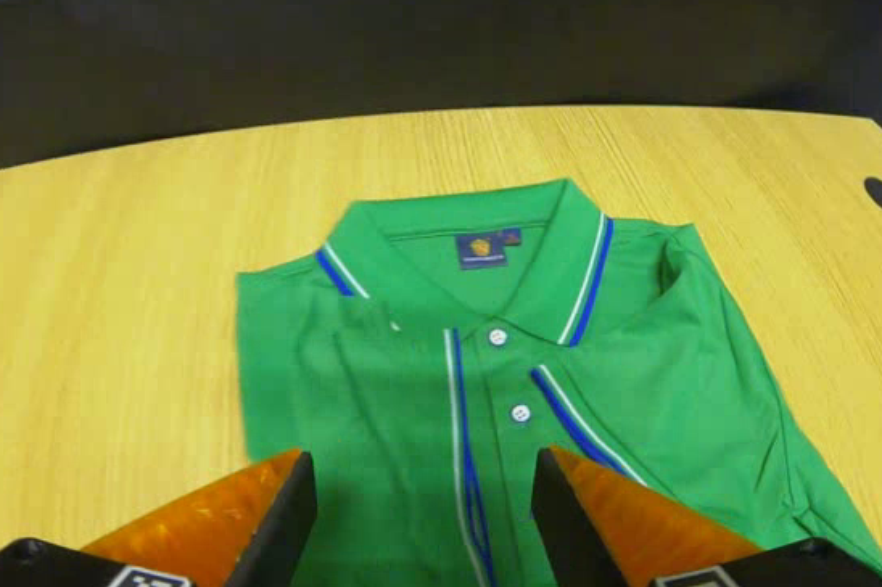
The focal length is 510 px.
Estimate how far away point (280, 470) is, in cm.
13.1
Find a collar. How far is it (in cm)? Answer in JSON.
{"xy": [551, 299], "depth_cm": 26.6}
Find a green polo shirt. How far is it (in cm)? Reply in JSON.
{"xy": [494, 327], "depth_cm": 25.6}
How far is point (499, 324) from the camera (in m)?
0.257
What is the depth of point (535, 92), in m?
0.391
